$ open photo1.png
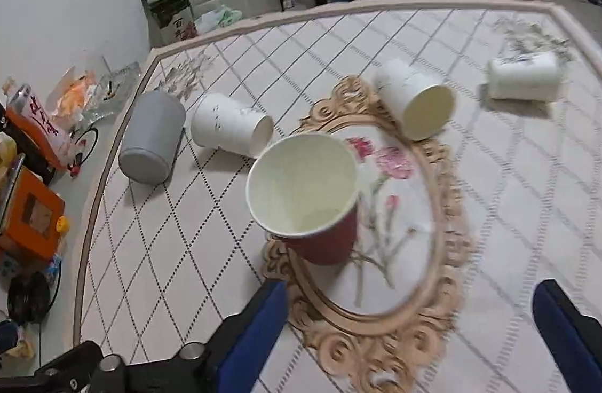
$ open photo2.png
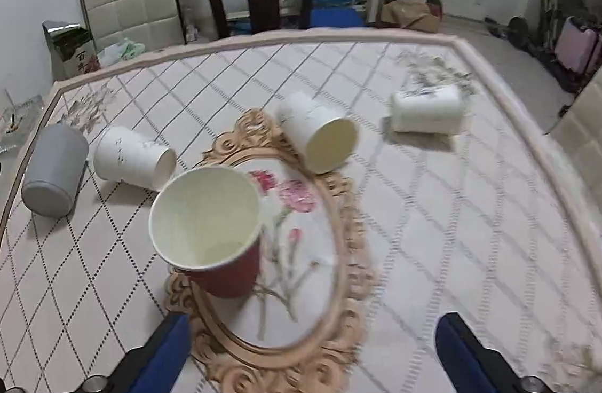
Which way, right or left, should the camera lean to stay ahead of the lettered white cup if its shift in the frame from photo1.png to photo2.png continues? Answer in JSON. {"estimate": "left"}
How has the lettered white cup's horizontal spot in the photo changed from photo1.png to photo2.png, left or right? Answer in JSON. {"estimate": "left"}
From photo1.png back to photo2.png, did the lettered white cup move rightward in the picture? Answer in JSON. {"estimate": "no"}
